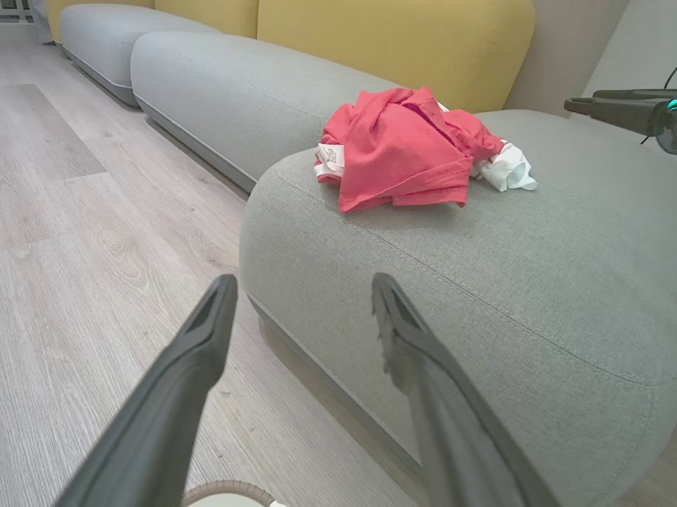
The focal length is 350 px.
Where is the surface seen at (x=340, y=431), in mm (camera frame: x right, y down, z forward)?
(2, 290, 570)

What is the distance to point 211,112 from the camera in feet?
3.368

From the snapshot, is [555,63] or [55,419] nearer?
[55,419]

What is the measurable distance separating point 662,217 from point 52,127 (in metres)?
1.885

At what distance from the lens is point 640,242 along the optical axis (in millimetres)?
452

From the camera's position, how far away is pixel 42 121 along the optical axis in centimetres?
130.8

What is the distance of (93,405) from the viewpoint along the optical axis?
512 millimetres

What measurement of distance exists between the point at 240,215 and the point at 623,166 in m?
0.937

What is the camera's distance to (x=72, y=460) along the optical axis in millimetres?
449

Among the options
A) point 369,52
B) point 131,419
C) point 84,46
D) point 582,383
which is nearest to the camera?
point 131,419

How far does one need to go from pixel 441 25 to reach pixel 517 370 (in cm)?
111.9

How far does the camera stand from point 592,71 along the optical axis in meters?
1.156

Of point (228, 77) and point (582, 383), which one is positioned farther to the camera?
point (228, 77)

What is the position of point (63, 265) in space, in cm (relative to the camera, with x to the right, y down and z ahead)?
(-61.8, 2.9, 72.2)

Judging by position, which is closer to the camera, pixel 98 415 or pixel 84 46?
pixel 98 415

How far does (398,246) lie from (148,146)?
4.204ft

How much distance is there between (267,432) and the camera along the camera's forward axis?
0.545 metres

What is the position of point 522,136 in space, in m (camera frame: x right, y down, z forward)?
(0.399, -0.257, 0.765)

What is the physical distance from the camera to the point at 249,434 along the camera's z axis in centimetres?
53.6

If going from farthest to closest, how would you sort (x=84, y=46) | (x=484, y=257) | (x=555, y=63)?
(x=84, y=46)
(x=555, y=63)
(x=484, y=257)

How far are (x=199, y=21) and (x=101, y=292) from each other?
2004 mm

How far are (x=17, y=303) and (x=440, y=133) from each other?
0.818 meters

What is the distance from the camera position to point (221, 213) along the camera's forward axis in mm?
1010
